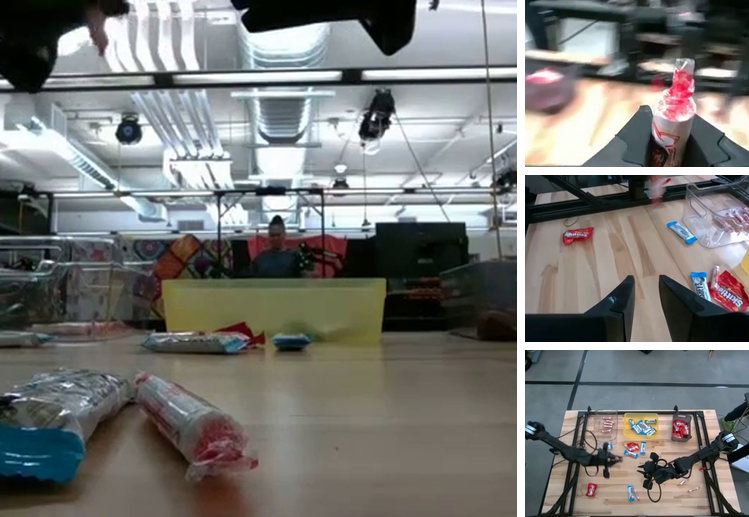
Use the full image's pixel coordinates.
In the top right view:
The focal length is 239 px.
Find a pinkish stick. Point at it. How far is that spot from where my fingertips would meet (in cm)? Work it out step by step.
Where the fingertips would meet: pixel (662, 116), depth ~ 11.0 cm
Pinkish stick: pixel (669, 123), depth ~ 7.3 cm
Forward = object depth - fingertip depth = 7.3 - 11.0 = -3.7 cm
Right of the fingertips ~ -0.1 cm
Down from the fingertips ~ -0.4 cm
Straight-line distance = sqrt(forward**2 + right**2 + down**2) = sqrt((-3.7)**2 + (-0.1)**2 + (-0.4)**2) = 3.7 cm
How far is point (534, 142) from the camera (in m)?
0.43
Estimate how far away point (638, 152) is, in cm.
6.5
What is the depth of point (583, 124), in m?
0.50
